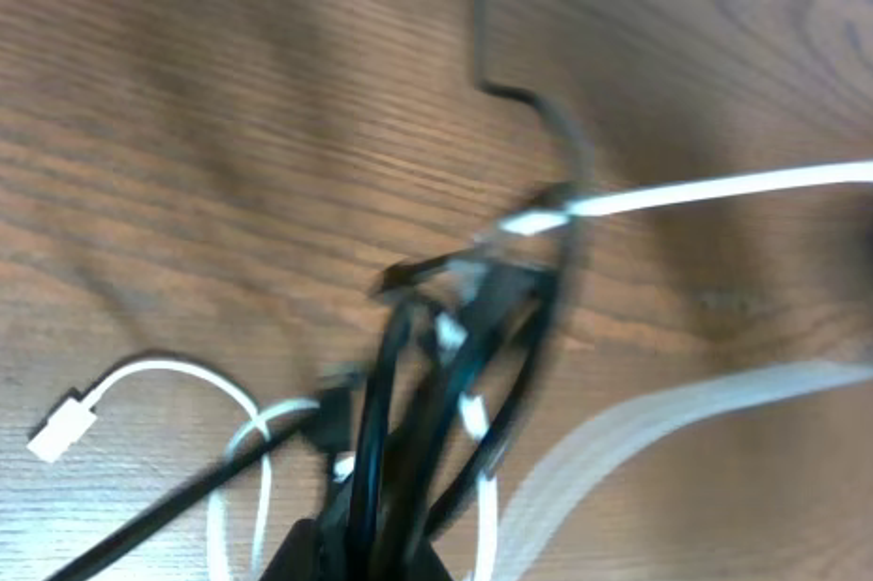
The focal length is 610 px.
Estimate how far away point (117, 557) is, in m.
0.27
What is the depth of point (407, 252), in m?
0.33
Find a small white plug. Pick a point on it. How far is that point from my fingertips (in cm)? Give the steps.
Where the fingertips would meet: pixel (351, 555), depth: about 9.5 cm
Small white plug: pixel (72, 420), depth: about 26.2 cm
Forward = object depth - fingertip depth = 26.2 - 9.5 = 16.7 cm
Right of the fingertips: about -12.2 cm
Down from the fingertips: about 0.1 cm
Straight-line distance = sqrt(forward^2 + right^2 + down^2) = sqrt(16.7^2 + (-12.2)^2 + 0.1^2) = 20.7 cm
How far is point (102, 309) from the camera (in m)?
0.27
